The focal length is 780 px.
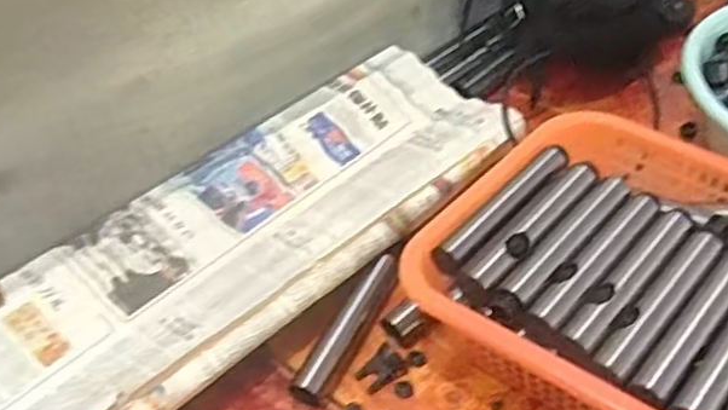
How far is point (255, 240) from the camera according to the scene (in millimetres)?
660

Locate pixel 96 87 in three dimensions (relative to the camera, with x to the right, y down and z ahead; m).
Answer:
(-0.189, -0.081, 0.610)

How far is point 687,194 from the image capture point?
60.4 centimetres

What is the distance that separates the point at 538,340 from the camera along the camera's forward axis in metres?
0.484

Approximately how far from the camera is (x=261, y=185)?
0.688m

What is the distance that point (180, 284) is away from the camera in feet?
2.072

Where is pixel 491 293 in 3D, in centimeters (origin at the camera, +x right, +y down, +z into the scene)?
(8.4, 5.8, 50.0)

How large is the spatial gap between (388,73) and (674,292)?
15.32 inches

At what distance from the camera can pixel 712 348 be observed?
0.455m

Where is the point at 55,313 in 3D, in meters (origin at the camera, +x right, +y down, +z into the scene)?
(-0.220, 0.082, 0.597)

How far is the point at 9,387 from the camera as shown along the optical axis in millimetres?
562

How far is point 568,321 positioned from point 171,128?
0.372m

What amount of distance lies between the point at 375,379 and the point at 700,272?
24.6 centimetres

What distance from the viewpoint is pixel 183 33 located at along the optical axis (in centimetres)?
64.8

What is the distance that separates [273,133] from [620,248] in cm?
33.5

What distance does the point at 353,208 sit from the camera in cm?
66.3

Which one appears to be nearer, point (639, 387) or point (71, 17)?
point (639, 387)

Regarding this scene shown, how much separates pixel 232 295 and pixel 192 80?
185mm

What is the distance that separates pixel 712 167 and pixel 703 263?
0.118 m
